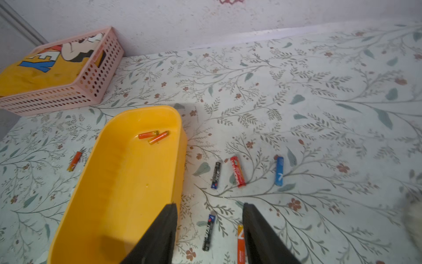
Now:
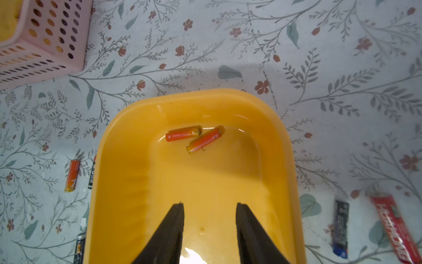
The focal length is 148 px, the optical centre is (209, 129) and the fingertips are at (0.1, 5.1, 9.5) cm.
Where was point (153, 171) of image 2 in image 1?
[127, 155]
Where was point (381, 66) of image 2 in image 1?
[243, 105]
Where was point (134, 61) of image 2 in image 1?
[131, 99]
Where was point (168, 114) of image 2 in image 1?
[140, 120]
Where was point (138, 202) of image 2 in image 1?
[113, 169]
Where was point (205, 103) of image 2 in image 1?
[156, 112]
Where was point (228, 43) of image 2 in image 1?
[181, 93]
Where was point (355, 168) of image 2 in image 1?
[227, 148]
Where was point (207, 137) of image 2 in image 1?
[160, 135]
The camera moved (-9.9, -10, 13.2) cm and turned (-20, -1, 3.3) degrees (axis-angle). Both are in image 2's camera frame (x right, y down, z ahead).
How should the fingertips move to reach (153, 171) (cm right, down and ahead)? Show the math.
Same point in image 1: (127, 155)
Lens distortion: small
Without the rotation = (127, 155) rotated by (20, 1, -3.3) degrees = (131, 107)
Shift in y = 107 − 171 = -64 px
Pixels from centre = 107 − 129 = -22 px
Depth = (focal length × move down − pixels from centre × move ahead) / shift = (148 × (-10) − (-22) × 13.2) / (-64) = (-1480 − (-290.4)) / (-64) = -1189.6 / (-64) = 18.6 cm
Right of the camera ≈ -7.0 cm
Down from the camera ≈ 5.0 cm
Offset = (right, down, depth) − fingertips = (-7.0, 5.0, 18.6) − (0.1, 5.1, 9.5) = (-7.1, -0.1, 9.1) cm
Between the fingers? no
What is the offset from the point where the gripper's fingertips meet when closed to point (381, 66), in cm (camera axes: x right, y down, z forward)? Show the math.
Same point in image 1: (243, 105)
Lens distortion: small
Without the rotation = (243, 105) rotated by (20, 1, -3.3) degrees = (247, 44)
Shift in x = 247 − 381 = -134 px
Pixels from centre = 247 − 209 = 38 px
Depth = (focal length × move right − pixels from centre × move ahead) / shift = (148 × (-9.9) − 38 × 13.2) / (-134) = (-1465.2 − 501.6) / (-134) = -1966.8 / (-134) = 14.7 cm
Right of the camera ≈ 17.3 cm
Down from the camera ≈ -5.8 cm
Offset = (right, down, depth) − fingertips = (17.3, -5.8, 14.7) − (0.1, 5.1, 9.5) = (17.2, -10.9, 5.2) cm
Between the fingers? no
